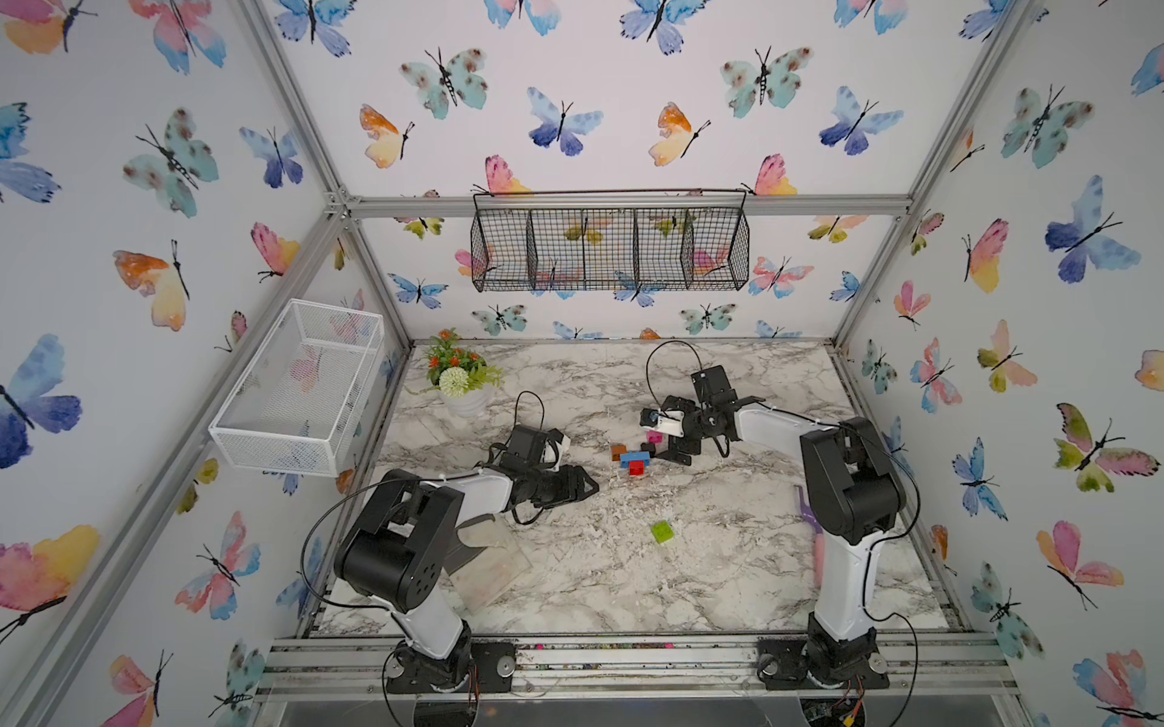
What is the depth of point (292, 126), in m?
0.81
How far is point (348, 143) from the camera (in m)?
0.88
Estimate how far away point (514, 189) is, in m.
0.95
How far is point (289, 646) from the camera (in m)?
0.78
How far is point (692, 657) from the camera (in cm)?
77.0
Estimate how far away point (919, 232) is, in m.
0.97
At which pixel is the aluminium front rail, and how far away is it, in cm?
(950, 664), 76.6 cm
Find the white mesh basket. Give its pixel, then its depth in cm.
(306, 381), 88.8 cm
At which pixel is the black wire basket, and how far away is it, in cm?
(545, 239), 99.9 cm
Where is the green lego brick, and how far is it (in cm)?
(662, 532), 89.2 cm
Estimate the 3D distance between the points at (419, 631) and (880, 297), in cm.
116.7
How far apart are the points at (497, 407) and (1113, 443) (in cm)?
104.7
